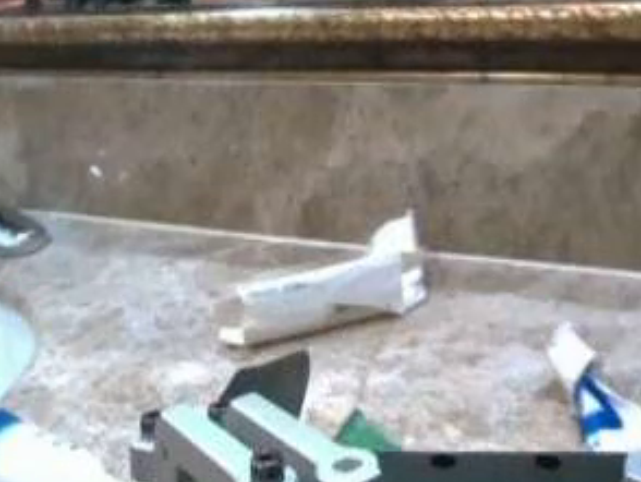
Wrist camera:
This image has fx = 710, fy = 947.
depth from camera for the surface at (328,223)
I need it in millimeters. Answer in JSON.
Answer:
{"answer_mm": 681}
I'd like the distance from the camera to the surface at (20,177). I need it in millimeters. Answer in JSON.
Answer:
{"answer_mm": 875}
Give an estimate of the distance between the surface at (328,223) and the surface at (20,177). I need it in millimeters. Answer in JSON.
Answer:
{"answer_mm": 398}
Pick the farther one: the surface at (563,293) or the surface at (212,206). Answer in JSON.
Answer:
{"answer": "surface at (212,206)"}
